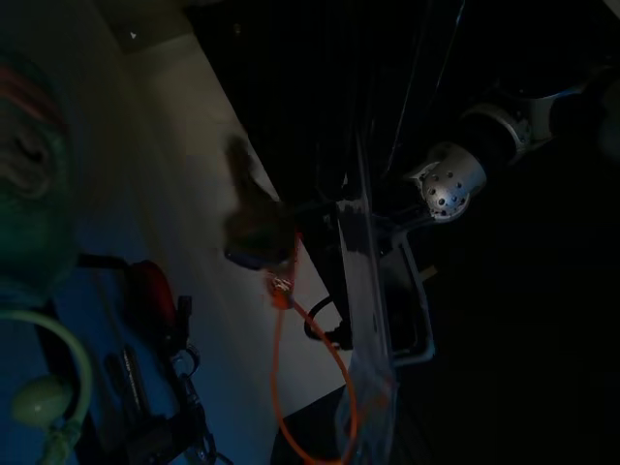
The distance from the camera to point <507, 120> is 12.7 inches.
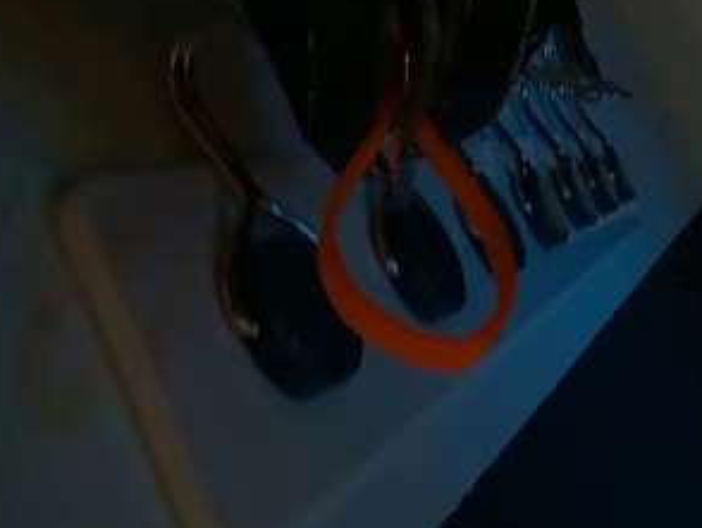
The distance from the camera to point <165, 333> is 3.4 inches.
